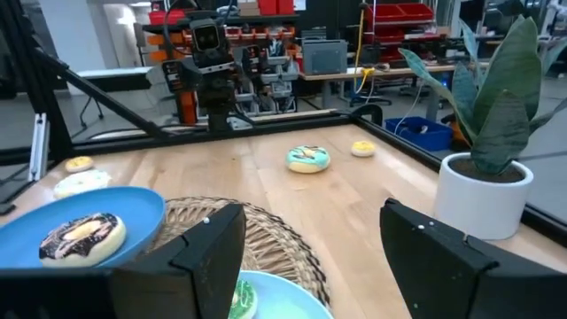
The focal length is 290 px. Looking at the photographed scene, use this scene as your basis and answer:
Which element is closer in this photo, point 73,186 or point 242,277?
point 242,277

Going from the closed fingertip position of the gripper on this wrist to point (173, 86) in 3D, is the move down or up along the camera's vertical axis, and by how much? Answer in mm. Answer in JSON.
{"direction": "up", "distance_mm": 158}

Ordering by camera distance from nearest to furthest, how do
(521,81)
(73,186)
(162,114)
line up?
(521,81)
(73,186)
(162,114)

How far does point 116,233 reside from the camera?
0.324 metres

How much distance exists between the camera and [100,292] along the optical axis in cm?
3.5

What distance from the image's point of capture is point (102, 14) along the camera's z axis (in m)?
3.979

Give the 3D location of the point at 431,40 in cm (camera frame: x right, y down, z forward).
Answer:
(175.3, -147.8, 345.4)

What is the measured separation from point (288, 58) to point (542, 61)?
2.103 m

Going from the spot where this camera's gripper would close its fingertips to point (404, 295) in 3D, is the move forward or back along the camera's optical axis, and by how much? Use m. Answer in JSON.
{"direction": "back", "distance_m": 0.022}

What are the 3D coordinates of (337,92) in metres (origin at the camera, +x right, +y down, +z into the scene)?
(0.637, -0.860, 3.545)

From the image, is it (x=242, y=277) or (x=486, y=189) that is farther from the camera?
(x=486, y=189)

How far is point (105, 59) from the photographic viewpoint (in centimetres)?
403.4

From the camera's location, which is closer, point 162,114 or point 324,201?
point 324,201

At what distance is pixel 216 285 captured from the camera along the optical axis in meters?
0.073

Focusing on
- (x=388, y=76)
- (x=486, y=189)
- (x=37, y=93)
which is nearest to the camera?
(x=486, y=189)

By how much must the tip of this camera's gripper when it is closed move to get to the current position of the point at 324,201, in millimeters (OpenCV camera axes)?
(48, 41, 327)

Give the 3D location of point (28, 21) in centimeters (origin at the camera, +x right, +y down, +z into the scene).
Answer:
(-50.3, -27.5, 55.7)

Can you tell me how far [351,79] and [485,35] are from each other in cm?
250.7

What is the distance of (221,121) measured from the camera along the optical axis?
71.1 cm

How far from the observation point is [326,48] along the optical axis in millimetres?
2204

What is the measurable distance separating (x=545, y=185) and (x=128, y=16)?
16.644 ft

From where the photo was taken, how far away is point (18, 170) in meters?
0.629

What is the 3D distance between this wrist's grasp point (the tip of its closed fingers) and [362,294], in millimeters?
209

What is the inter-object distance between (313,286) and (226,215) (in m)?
0.226

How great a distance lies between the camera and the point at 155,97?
265.7cm

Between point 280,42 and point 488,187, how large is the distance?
6.803 feet

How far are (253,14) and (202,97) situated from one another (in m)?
1.648
